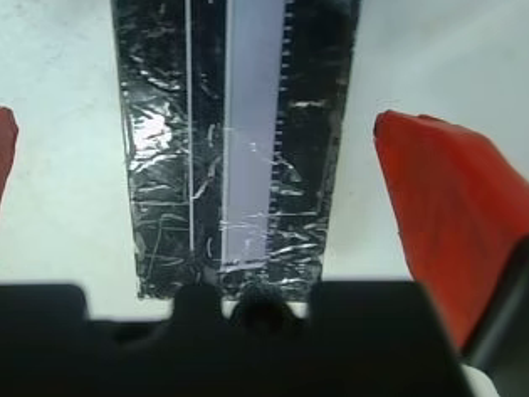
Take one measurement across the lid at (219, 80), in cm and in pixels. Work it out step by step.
Physical size ≈ 5.8 cm
Opposite edges: (119, 75), (347, 88)
Size in pixels = sqrt((347 - 119)^2 + (88 - 75)^2) = 228 px
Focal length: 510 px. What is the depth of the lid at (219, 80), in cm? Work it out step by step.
Depth = focal length * physical size / size in pixels = 510 * 5.8 / 228 = 13.0 cm
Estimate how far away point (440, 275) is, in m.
0.09
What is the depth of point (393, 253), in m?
0.19
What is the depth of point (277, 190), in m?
0.14
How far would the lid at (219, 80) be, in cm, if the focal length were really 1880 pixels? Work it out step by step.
Depth = focal length * physical size / size in pixels = 1880 * 5.8 / 228 = 47.8 cm
